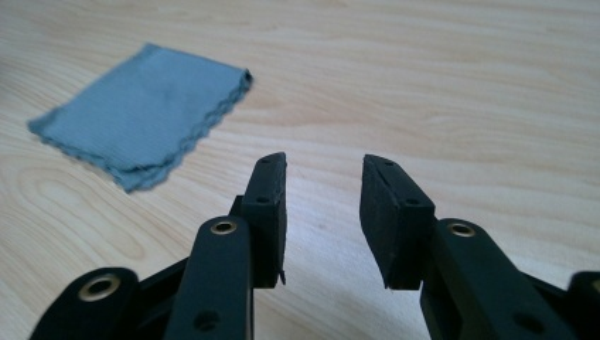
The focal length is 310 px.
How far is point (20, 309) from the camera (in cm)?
14.2
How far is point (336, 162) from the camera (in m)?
0.178
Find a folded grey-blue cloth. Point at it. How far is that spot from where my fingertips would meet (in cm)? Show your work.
Where the fingertips would meet: pixel (323, 187), depth ≈ 11.2 cm
Folded grey-blue cloth: pixel (142, 112), depth ≈ 22.6 cm
Forward = object depth - fingertip depth = 22.6 - 11.2 = 11.4 cm
Right of the fingertips ≈ -12.5 cm
Down from the fingertips ≈ -4.9 cm
Distance = sqrt(forward^2 + right^2 + down^2) = sqrt(11.4^2 + (-12.5)^2 + (-4.9)^2) = 17.6 cm
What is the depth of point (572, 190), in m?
0.150
